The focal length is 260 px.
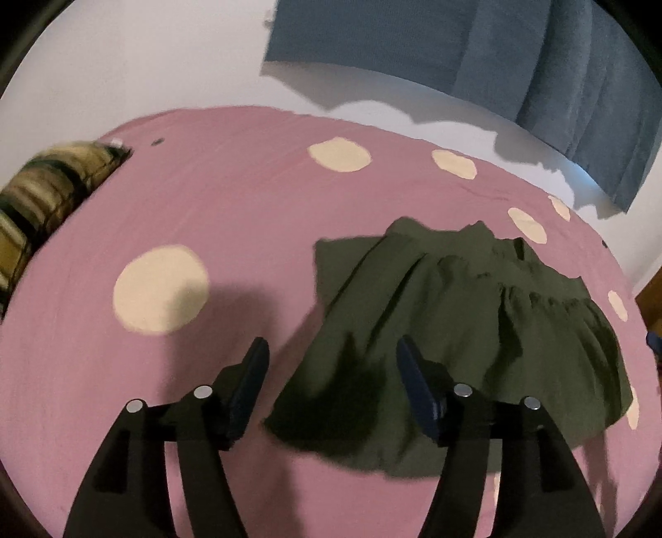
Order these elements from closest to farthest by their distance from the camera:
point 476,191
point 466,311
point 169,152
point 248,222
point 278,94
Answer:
point 466,311 < point 248,222 < point 169,152 < point 476,191 < point 278,94

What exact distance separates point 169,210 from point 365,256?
248mm

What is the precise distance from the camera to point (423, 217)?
32.6 cm

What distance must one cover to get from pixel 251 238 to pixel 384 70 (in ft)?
1.714

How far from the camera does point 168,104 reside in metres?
0.582

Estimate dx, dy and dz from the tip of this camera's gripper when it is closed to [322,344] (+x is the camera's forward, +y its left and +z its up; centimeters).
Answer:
(3.2, 0.7, -1.1)

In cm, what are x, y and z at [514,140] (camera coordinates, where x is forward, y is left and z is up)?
(57.4, -58.6, 43.3)

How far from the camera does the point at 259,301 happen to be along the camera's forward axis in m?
0.214

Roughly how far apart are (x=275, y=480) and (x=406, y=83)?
32.13 inches

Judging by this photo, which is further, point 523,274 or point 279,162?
point 279,162

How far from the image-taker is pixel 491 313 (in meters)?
0.192

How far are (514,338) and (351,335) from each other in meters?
0.143

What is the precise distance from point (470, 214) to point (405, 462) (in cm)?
36.3

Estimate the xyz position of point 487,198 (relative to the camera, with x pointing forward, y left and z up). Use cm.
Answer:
(40.2, -29.3, 14.5)

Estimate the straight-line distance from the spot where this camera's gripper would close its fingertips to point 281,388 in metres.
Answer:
0.074

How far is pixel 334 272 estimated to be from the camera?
23.0 centimetres

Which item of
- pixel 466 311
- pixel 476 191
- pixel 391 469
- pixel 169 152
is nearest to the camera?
pixel 391 469

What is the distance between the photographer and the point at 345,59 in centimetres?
42.7

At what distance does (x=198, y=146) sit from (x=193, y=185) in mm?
131

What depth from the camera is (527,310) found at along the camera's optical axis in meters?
0.197

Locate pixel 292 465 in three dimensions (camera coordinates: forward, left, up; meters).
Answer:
(0.133, 0.028, -0.129)

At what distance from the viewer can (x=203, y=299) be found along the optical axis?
0.667 ft

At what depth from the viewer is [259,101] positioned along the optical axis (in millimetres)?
609

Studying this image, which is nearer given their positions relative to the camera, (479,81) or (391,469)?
(391,469)

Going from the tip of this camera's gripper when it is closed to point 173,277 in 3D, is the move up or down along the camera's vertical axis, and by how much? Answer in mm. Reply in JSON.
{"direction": "up", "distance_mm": 31}

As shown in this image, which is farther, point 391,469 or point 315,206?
point 315,206

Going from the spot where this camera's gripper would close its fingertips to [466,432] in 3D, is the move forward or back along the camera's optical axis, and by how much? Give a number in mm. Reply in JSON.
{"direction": "back", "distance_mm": 77}
